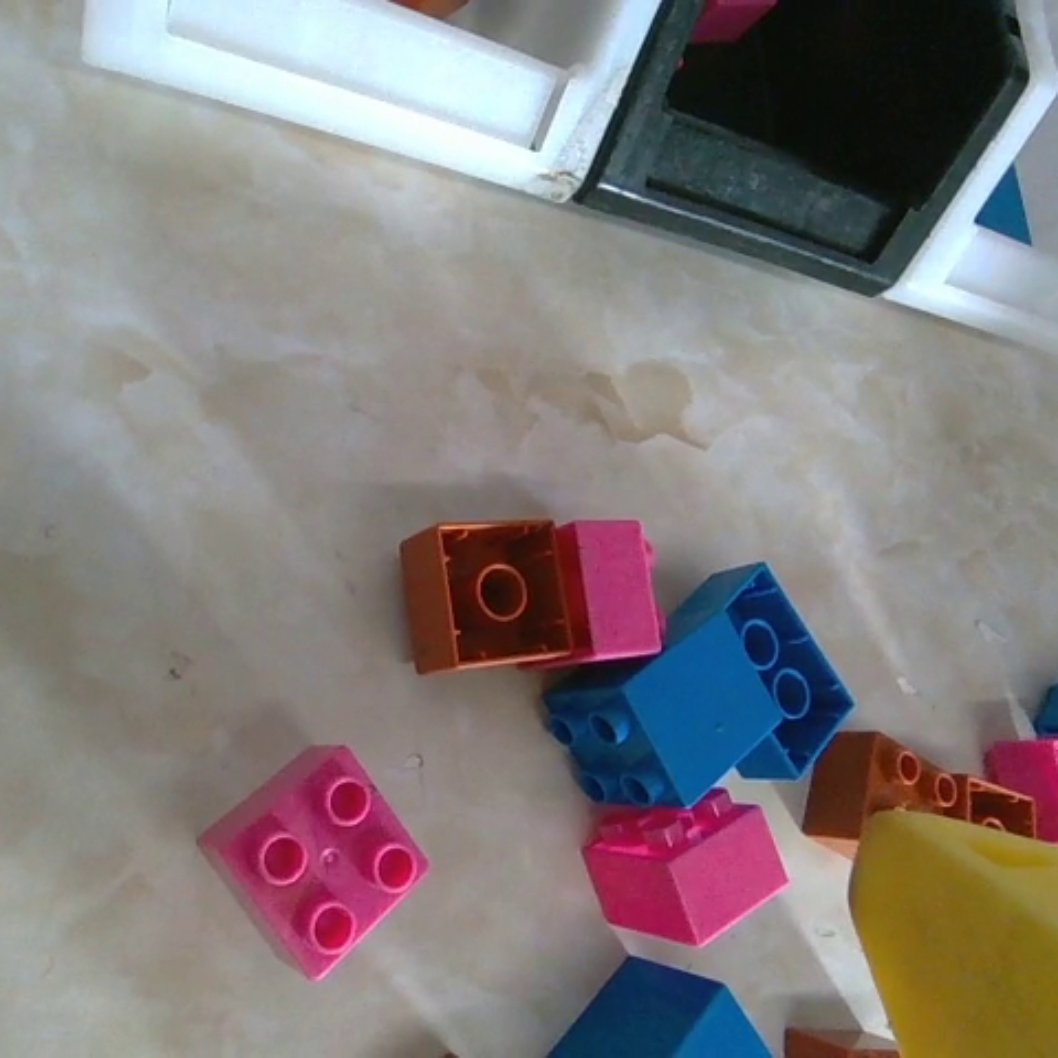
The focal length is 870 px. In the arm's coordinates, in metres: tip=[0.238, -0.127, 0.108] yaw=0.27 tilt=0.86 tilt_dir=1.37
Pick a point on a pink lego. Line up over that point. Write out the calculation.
Pink lego: at (314, 858)
Where the gripper would land: (210, 822)
Offset right in the image ≈ 0.018 m
Offset up in the image ≈ -0.007 m
Image right, in the arm's axes = (cos(yaw), sin(yaw)) = (cos(0.27), sin(0.27)) = (0.964, 0.267)
Image up, in the arm's axes = (-sin(yaw), cos(yaw)) = (-0.267, 0.964)
Move = offset right * image right + offset up * image up = 0.018 * (0.964, 0.267) + (-0.007) * (-0.267, 0.964) = (0.019, -0.002) m
Target = tip + move = (0.238, -0.127) + (0.019, -0.002) = (0.257, -0.129) m
Length of the move = sqrt(0.019^2 + (-0.002)^2) = 0.019 m
Already lined up (within 0.02 m)? 0.019 < 0.02, so yes
